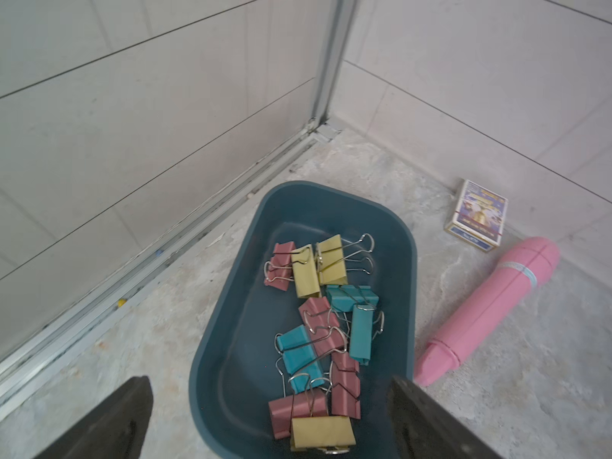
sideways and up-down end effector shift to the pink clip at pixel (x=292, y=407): 0.01 metres right; 0.13 metres down
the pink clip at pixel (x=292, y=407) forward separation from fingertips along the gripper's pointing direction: 0.07 metres
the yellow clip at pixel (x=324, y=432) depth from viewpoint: 0.20 metres
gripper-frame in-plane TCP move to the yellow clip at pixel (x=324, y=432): 0.04 metres right; 0.13 metres down
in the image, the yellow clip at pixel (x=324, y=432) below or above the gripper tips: below
